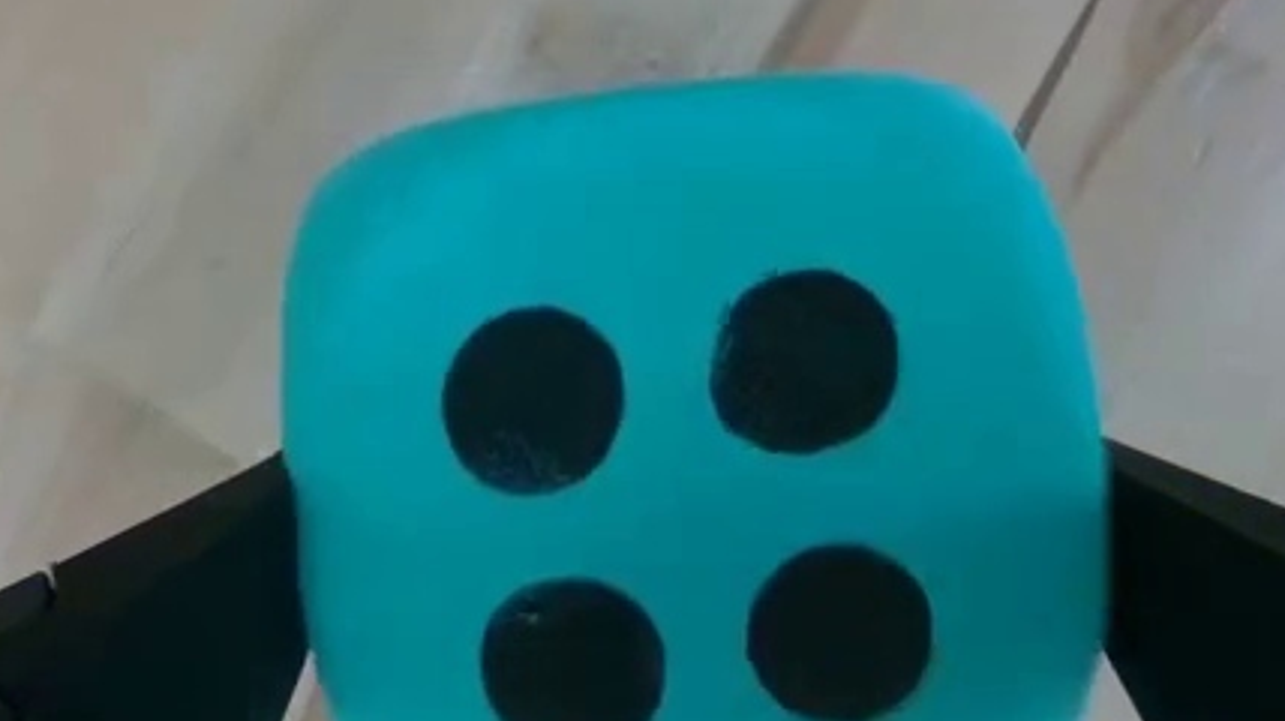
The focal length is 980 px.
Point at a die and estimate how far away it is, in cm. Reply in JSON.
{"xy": [680, 458], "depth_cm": 8.9}
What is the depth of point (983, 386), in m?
0.089
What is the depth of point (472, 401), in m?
0.089
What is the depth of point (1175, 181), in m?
0.168
